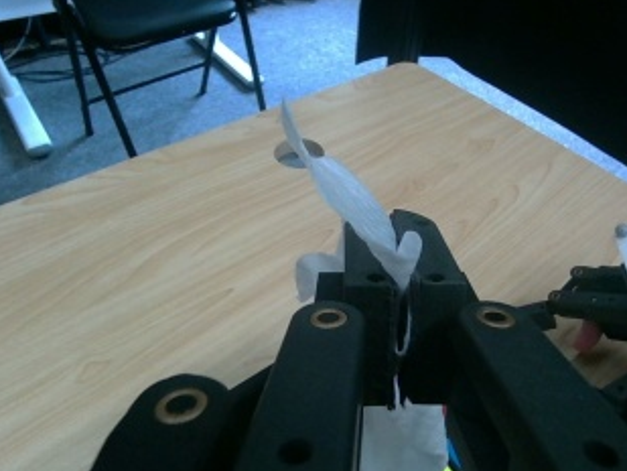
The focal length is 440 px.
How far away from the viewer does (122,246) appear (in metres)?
0.360

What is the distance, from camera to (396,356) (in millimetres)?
82

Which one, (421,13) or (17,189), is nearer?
(17,189)

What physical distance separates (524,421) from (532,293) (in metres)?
0.320

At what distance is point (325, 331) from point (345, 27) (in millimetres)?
2206

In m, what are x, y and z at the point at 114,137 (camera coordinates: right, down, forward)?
(-0.629, -0.313, 1.444)

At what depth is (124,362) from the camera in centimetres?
29.4

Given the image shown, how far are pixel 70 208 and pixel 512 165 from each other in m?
0.418

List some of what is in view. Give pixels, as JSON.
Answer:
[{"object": "thin white tissue", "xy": [347, 199]}]

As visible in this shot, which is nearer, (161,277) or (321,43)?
(161,277)

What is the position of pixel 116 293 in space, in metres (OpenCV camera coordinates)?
(-0.142, 0.042, 0.330)

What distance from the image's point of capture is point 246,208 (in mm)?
391

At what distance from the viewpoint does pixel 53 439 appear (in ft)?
0.860

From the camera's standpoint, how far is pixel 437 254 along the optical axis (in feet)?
0.295

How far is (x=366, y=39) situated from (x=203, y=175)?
1.272 meters

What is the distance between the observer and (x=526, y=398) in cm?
5.3

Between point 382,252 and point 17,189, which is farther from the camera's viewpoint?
point 17,189

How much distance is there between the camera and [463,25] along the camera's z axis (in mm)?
1413
